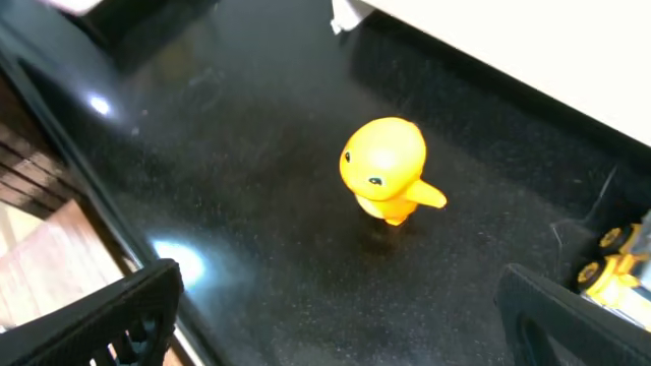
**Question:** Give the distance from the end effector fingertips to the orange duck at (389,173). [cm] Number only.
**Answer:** 16.9

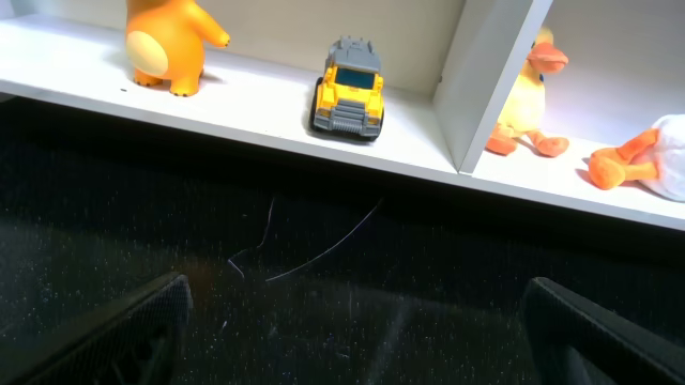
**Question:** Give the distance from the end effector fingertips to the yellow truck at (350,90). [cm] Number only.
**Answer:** 23.0

